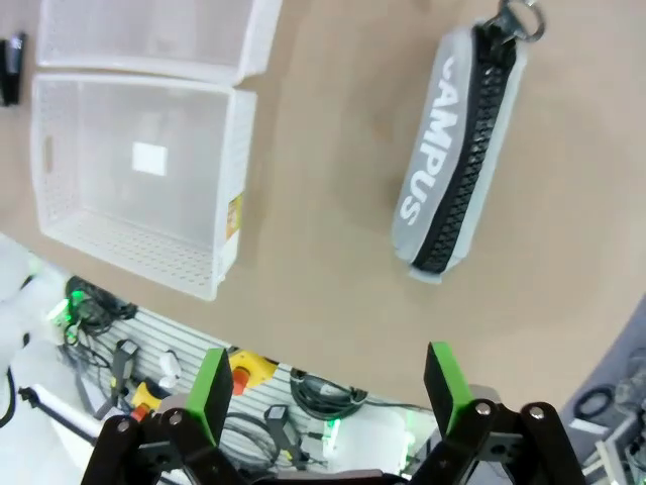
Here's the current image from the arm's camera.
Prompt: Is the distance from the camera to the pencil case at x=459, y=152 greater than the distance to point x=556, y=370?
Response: no

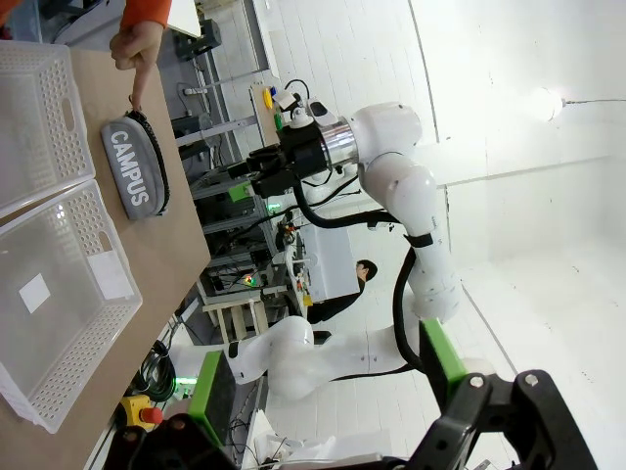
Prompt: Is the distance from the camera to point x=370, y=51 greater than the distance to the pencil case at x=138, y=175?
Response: yes

